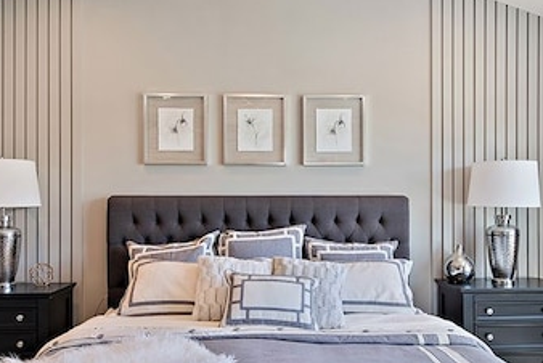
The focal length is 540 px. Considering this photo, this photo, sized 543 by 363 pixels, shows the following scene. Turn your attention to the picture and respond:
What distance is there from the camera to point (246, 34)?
3728 mm

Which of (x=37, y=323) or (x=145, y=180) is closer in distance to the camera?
(x=37, y=323)

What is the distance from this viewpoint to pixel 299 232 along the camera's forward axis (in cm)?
342

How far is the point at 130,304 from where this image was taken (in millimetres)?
2886

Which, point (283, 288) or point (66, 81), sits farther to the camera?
point (66, 81)

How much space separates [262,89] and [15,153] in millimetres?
1725

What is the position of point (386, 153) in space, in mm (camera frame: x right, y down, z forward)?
(789, -187, 3744)

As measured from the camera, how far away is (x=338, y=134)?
3707 millimetres

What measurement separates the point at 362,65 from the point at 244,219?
4.38 ft

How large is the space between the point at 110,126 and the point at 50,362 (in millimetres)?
2150

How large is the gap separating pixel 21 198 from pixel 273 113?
5.57 feet

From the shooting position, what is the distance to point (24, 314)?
10.00 feet

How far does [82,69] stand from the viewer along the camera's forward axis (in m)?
3.65

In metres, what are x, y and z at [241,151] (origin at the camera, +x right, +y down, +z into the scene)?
(-0.20, -0.20, 3.66)

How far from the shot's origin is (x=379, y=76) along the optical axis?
3773mm

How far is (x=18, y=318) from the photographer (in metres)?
3.04

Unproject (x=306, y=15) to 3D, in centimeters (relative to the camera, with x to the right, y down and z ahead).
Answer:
(23, -113, 377)

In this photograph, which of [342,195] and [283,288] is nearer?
[283,288]

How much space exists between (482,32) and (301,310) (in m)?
2.46

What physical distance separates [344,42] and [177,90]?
1190mm

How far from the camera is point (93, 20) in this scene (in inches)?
145
